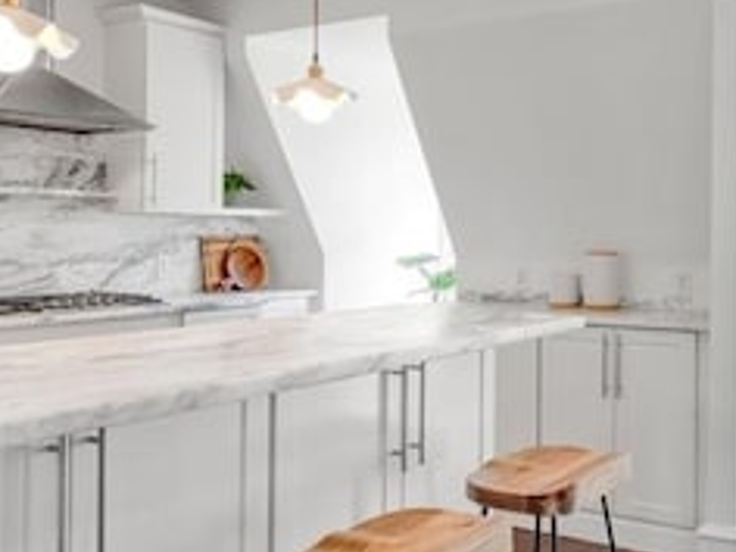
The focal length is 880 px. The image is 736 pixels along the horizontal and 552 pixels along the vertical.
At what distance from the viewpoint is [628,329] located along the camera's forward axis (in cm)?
343

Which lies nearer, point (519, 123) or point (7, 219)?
point (519, 123)

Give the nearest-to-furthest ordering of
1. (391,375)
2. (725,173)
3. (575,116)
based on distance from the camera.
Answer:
(391,375), (725,173), (575,116)

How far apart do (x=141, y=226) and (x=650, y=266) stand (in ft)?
9.46

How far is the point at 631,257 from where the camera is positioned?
11.8ft

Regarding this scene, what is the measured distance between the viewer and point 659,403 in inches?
132

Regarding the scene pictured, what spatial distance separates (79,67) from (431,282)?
2.19 metres

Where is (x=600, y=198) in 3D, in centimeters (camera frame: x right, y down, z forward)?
(101, -34, 368)

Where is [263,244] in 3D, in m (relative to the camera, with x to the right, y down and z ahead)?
(-0.57, -0.20, 5.49)

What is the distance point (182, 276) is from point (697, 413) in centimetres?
312

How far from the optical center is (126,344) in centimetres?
193

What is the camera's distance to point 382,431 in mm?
2052

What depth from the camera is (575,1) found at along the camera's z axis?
3554 mm

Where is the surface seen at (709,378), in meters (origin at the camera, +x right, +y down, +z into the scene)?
(1.32, 0.40, 3.22)

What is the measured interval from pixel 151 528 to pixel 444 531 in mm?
496

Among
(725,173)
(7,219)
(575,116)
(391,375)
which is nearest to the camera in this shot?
(391,375)

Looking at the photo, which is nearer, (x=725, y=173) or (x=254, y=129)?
(x=725, y=173)

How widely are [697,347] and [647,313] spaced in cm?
30

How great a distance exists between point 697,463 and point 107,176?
132 inches

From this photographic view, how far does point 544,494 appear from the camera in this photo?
183 cm

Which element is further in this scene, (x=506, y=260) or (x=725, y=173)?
(x=506, y=260)

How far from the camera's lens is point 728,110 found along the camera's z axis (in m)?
3.07

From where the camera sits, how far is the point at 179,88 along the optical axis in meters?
4.91
